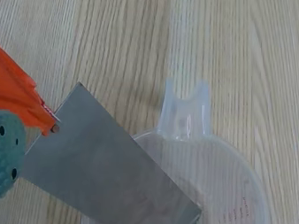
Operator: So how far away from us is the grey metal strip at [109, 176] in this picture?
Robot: The camera is 177 millimetres from the grey metal strip at [109, 176].
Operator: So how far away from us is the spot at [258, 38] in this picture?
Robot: The camera is 314 millimetres from the spot at [258, 38].
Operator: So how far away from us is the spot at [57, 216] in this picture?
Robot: The camera is 254 millimetres from the spot at [57, 216].
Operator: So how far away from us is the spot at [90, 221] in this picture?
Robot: The camera is 174 millimetres from the spot at [90, 221].
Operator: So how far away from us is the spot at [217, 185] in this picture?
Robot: The camera is 215 millimetres from the spot at [217, 185].
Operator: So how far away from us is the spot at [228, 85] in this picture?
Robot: The camera is 296 millimetres from the spot at [228, 85].
